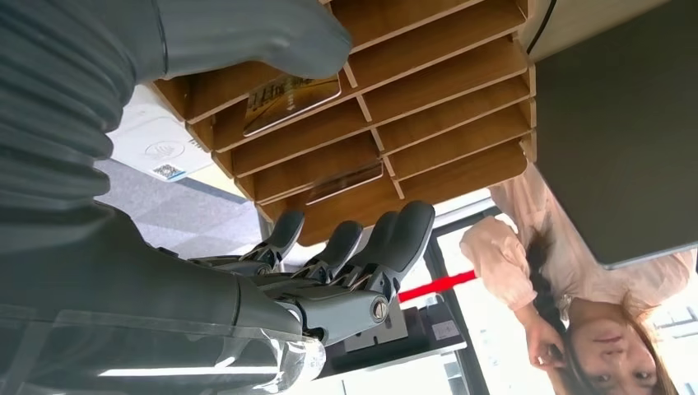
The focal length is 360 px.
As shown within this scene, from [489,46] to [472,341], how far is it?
3405 millimetres

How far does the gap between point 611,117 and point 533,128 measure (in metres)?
0.076

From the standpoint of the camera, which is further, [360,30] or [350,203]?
[350,203]

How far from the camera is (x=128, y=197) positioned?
6.014 feet

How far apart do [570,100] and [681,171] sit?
0.113m

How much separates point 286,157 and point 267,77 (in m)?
0.053

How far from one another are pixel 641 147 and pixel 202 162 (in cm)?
34.8

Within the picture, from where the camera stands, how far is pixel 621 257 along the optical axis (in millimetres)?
192

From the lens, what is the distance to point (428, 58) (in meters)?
0.198

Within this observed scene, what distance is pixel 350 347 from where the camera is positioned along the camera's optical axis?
3.615 feet

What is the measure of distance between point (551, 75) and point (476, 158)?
0.145 metres

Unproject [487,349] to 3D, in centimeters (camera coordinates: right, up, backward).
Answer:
(122.8, -130.2, -311.0)

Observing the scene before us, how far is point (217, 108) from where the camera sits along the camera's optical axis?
20.3 cm

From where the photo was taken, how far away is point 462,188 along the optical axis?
0.267 meters

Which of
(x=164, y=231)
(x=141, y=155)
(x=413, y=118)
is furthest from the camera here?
(x=164, y=231)

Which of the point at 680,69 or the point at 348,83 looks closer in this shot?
the point at 348,83

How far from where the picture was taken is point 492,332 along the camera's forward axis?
3.144 metres

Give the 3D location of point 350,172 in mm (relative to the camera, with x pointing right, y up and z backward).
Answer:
(1, 21, -248)

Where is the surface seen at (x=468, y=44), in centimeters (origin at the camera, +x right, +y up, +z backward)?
(6.6, 8.6, -19.3)

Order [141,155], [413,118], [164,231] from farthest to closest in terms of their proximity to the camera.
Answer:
[164,231], [141,155], [413,118]

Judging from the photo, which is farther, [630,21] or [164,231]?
[164,231]

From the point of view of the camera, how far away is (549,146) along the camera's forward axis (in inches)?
10.65

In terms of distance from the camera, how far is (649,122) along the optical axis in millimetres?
242
